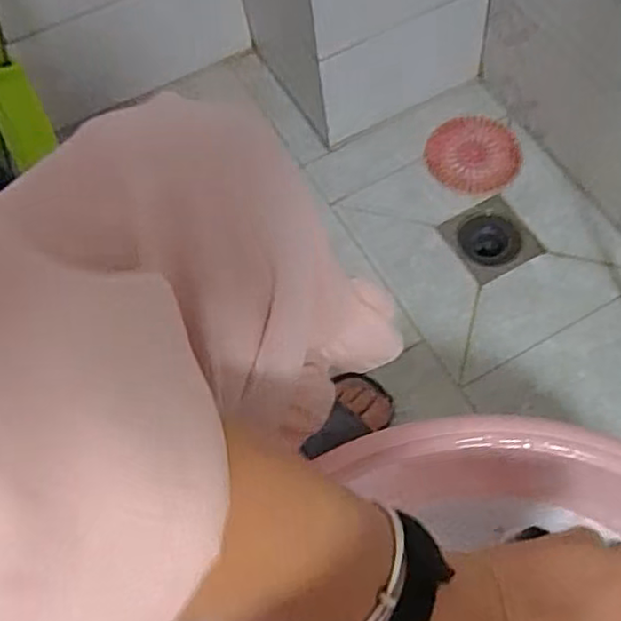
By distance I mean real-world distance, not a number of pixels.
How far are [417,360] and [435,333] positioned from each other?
40 mm

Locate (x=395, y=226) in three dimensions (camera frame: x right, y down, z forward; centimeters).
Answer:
(11.3, -11.0, 85.0)

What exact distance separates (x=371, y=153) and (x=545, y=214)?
0.828 feet

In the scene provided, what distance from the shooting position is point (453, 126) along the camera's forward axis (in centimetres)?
92.4

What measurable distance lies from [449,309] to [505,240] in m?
0.15

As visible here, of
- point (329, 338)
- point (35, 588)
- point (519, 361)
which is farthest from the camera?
point (519, 361)

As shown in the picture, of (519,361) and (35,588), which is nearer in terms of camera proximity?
(35,588)

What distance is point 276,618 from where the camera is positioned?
0.808ft

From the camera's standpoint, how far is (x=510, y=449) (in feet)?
1.43

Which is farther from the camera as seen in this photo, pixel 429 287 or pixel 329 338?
pixel 429 287

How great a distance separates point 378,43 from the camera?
0.81 meters

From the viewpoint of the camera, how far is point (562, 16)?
0.75 metres

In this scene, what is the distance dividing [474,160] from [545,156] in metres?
0.10

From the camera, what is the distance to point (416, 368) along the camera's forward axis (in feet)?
2.45

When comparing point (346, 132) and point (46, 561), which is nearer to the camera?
point (46, 561)

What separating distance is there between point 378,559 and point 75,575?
0.14 m

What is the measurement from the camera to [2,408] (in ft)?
0.50

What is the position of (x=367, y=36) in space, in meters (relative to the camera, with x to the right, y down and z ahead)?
(0.071, -0.331, 0.809)

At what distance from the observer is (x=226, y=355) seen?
1.010 feet

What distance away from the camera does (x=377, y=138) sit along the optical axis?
92.3cm

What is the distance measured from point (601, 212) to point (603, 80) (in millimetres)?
162

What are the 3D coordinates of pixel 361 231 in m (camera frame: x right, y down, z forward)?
(0.067, -0.102, 0.848)

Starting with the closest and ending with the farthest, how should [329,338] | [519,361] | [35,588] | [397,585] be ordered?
[35,588]
[397,585]
[329,338]
[519,361]
